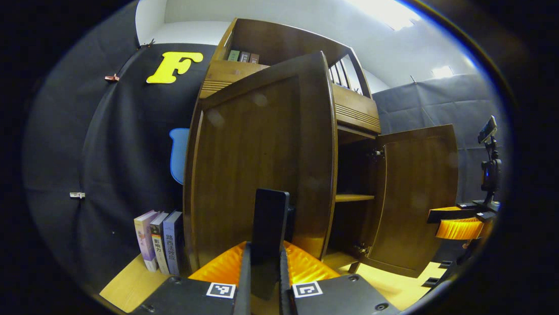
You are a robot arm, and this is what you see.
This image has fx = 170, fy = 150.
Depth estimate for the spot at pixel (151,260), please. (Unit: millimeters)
The depth is 292 millimeters.
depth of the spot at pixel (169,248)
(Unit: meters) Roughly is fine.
The spot at pixel (169,248) sits about 0.33 meters away.
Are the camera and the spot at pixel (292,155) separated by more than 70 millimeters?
Yes.
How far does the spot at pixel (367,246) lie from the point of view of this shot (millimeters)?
The spot at pixel (367,246) sits about 426 millimeters away.
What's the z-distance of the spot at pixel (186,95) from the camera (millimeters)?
About 709 millimeters.
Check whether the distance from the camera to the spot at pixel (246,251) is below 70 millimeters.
No.
